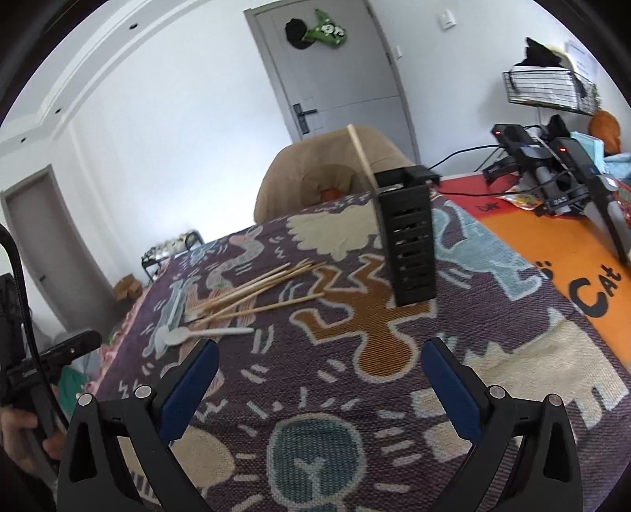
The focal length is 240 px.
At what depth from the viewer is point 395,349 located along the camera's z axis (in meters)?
0.199

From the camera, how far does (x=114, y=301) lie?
2004 mm

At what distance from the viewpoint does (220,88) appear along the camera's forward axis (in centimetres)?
123.4

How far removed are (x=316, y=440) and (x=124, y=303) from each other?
2908 millimetres

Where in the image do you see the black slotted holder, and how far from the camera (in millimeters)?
[408, 240], 196 millimeters

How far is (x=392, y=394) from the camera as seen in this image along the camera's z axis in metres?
0.164

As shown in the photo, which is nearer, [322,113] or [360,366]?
[360,366]

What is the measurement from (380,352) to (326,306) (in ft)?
0.298

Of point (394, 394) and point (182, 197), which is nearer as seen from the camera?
point (394, 394)

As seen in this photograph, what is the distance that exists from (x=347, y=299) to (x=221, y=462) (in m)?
0.214

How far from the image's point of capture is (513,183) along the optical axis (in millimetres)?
384

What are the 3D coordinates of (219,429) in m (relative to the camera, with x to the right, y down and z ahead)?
(-0.091, 0.143, 0.173)

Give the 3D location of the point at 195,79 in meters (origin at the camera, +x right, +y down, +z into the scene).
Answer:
(-0.896, -1.380, 1.163)

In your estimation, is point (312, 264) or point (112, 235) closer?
point (312, 264)

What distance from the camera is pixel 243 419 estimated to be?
177 millimetres

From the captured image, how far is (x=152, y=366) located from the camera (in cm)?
26.8

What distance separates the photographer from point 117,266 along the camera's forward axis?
201.4 cm
